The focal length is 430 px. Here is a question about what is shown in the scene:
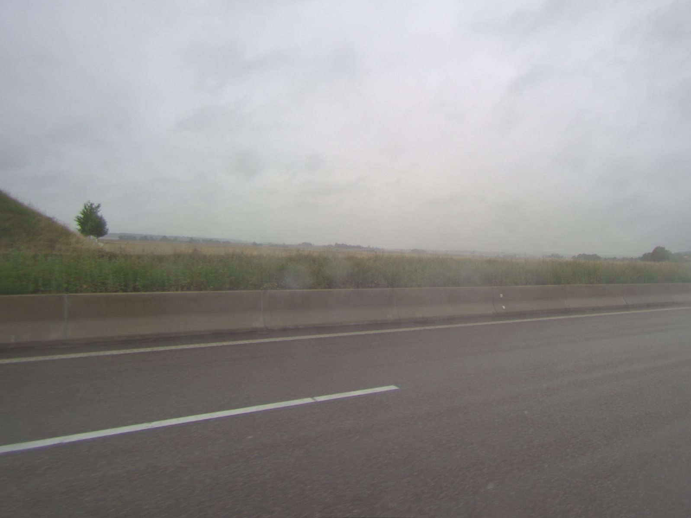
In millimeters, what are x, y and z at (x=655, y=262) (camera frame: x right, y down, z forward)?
(14298, 150, 18842)

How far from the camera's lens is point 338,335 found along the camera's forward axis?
8337 millimetres

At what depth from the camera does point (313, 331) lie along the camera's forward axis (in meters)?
8.71

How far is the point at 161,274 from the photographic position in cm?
890

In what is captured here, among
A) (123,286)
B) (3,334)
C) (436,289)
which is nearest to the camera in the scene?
(3,334)

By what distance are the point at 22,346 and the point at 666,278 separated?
22227mm

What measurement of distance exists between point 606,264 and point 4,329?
61.6 ft

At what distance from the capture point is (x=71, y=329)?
25.5 ft

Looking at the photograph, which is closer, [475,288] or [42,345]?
[42,345]

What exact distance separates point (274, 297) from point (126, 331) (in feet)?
9.58

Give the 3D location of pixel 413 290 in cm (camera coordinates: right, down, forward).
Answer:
(184, 82, 1136)

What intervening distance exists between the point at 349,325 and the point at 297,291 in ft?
4.81

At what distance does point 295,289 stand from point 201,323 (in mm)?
2116

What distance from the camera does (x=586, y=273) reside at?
1560 centimetres

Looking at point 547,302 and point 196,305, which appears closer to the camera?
point 196,305

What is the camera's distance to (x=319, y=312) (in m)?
9.96

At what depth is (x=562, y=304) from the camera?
45.8 ft

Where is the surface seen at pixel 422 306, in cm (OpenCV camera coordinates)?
(211, 123, 1143)

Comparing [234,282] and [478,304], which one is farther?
[478,304]

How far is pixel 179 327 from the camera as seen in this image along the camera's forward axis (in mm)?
8543

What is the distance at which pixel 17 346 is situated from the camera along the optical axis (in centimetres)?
735

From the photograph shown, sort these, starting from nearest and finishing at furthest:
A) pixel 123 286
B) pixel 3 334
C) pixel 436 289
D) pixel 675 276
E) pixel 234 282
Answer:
pixel 3 334 → pixel 123 286 → pixel 234 282 → pixel 436 289 → pixel 675 276

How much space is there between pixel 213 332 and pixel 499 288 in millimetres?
8512
